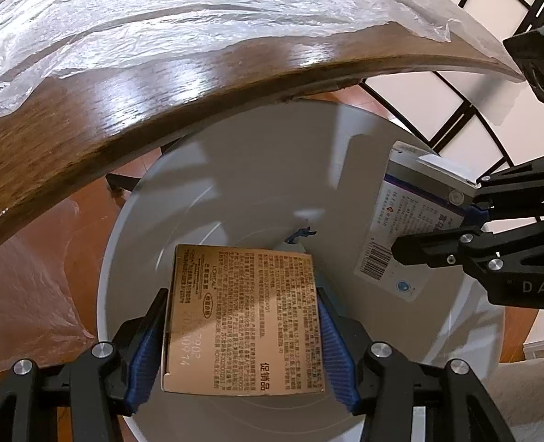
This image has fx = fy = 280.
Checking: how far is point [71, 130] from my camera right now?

It's about 0.059 meters away.

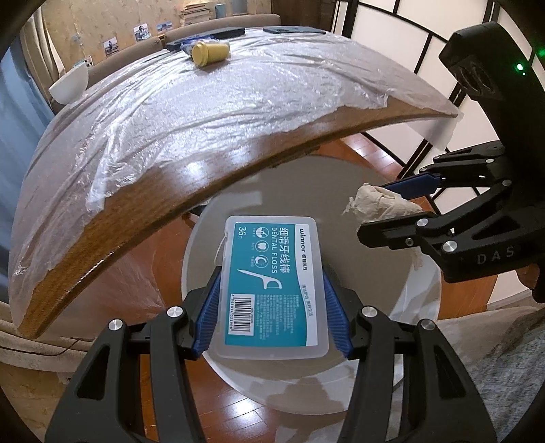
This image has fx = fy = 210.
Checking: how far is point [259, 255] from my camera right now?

It's about 0.099 meters away.

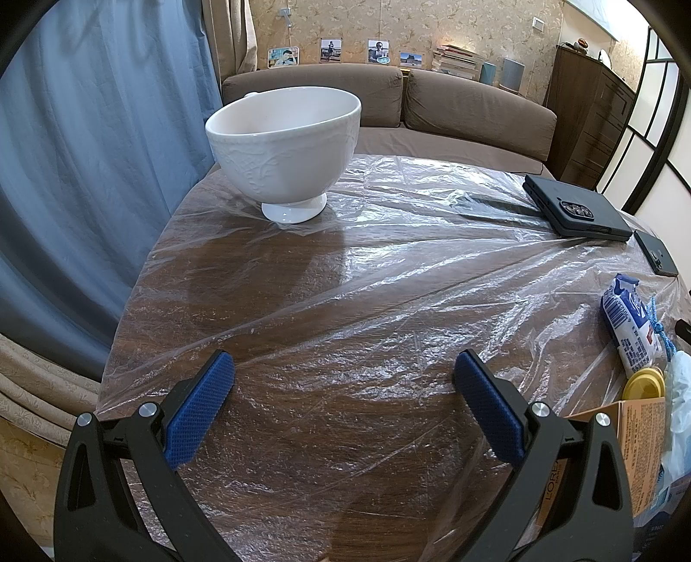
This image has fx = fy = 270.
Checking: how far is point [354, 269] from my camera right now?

It's about 0.134 meters away.

